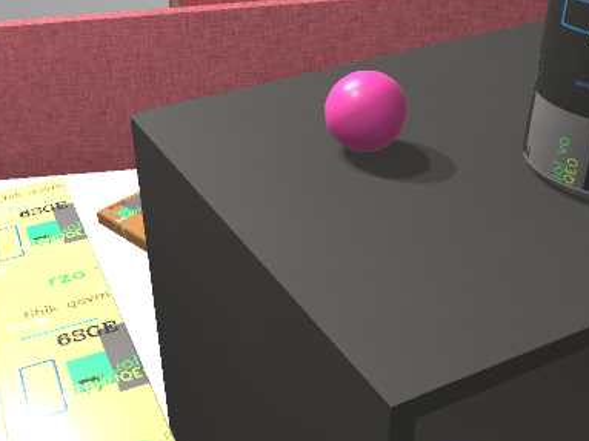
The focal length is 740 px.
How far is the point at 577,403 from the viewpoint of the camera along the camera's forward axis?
52.4 centimetres

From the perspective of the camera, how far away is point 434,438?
494 millimetres

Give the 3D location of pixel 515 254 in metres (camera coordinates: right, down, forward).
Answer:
(0.070, 0.011, 0.250)

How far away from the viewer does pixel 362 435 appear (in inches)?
8.33

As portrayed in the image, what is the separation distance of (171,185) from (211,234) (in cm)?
4.2

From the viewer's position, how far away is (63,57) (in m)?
0.754

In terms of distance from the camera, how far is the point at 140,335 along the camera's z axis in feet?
1.921

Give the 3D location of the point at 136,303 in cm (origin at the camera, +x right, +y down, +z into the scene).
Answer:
(-13.5, 7.1, 62.0)

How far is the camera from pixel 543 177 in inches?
11.54

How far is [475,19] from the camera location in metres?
0.807

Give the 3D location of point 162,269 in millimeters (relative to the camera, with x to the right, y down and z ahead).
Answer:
(-67, 25, 367)

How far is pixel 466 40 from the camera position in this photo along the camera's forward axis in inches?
16.74

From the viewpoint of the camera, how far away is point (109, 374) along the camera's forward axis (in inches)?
11.05
